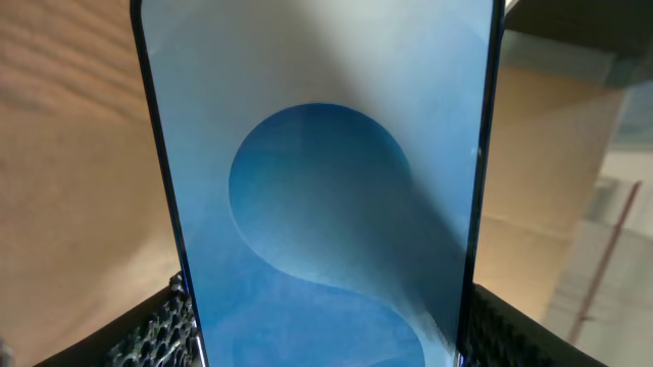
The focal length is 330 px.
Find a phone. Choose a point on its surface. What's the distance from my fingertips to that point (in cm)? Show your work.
Where the fingertips would meet: at (325, 300), depth ≈ 9.5 cm
Phone: at (320, 96), depth ≈ 7.2 cm
Forward = object depth − fingertip depth = 7.2 − 9.5 = -2.3 cm
Right of the fingertips ≈ -0.1 cm
Down from the fingertips ≈ -5.3 cm
Total distance = √(forward² + right² + down²) = √((-2.3)² + (-0.1)² + (-5.3)²) = 5.8 cm
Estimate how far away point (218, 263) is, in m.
0.086
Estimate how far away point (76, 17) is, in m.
0.212
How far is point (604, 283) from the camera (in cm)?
268.1
